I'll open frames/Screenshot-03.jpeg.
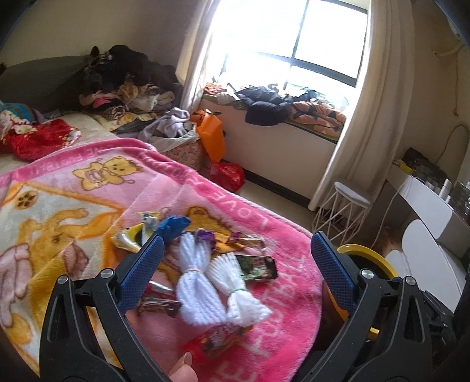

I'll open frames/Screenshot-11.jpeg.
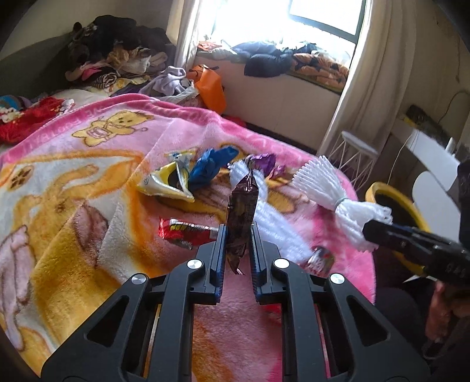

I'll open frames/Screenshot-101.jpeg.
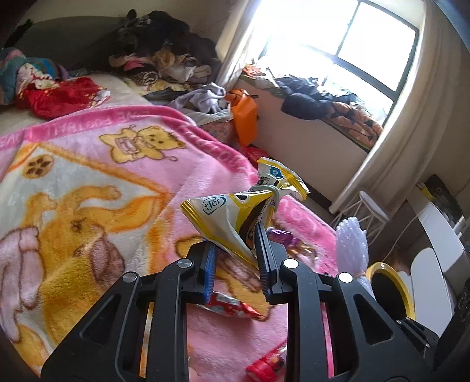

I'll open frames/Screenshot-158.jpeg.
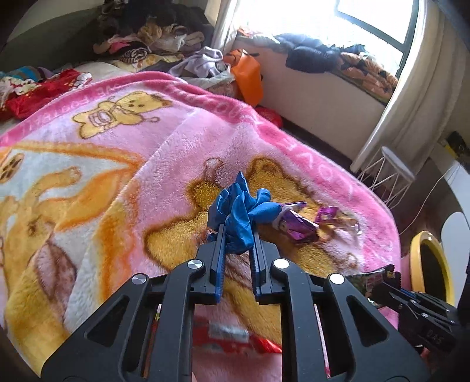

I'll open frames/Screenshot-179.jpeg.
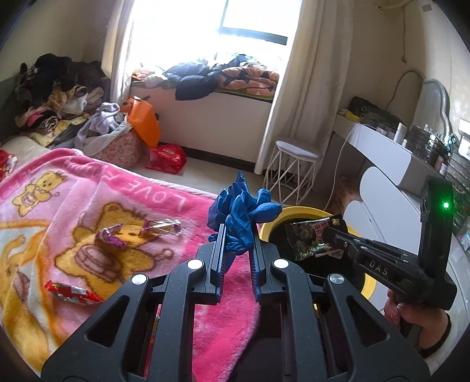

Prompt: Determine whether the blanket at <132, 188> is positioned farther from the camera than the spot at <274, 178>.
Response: No

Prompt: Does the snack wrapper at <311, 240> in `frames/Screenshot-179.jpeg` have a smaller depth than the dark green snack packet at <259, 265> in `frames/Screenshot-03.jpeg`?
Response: Yes

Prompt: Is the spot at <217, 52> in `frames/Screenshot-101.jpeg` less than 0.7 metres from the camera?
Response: No

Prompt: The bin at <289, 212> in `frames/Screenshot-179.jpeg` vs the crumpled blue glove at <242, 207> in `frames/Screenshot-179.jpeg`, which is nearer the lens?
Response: crumpled blue glove

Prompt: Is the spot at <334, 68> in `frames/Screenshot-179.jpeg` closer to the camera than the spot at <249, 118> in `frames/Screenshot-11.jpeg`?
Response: Yes

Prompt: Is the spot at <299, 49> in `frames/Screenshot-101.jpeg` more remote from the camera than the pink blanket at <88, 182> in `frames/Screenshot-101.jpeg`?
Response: Yes

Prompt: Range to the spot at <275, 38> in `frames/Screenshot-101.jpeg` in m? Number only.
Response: 1.77

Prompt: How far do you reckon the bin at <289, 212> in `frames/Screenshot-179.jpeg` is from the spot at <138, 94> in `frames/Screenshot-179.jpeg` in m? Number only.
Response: 1.74

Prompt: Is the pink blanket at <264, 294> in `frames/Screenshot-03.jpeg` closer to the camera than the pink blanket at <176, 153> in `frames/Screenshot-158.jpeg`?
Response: No

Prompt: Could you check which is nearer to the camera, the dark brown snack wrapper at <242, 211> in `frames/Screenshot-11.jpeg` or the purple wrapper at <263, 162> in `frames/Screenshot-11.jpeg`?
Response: dark brown snack wrapper

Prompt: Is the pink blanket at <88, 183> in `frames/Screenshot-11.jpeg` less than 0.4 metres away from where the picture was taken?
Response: Yes

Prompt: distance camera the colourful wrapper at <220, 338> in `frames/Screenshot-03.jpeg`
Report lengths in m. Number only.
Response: 0.15

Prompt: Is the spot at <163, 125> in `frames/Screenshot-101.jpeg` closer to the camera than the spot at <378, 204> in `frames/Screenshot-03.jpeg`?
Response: Yes

